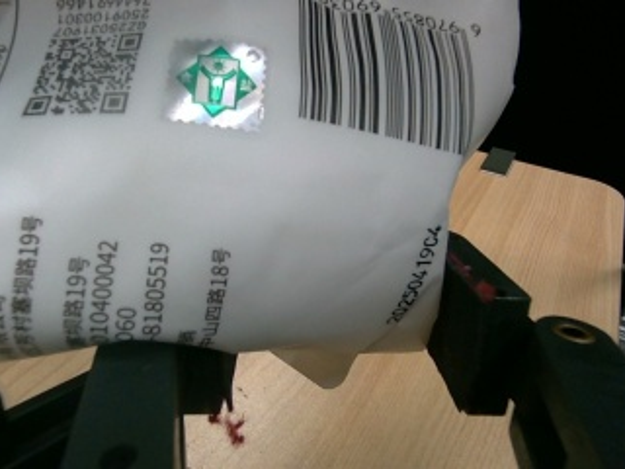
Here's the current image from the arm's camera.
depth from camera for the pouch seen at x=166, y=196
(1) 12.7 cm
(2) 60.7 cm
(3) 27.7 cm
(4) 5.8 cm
4
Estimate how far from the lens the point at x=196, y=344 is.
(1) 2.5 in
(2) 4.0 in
1
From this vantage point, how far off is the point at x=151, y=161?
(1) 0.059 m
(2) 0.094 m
1
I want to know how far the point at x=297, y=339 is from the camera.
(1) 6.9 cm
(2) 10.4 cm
1
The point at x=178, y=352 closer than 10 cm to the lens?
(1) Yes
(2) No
1
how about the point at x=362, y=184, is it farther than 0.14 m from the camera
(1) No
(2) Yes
1
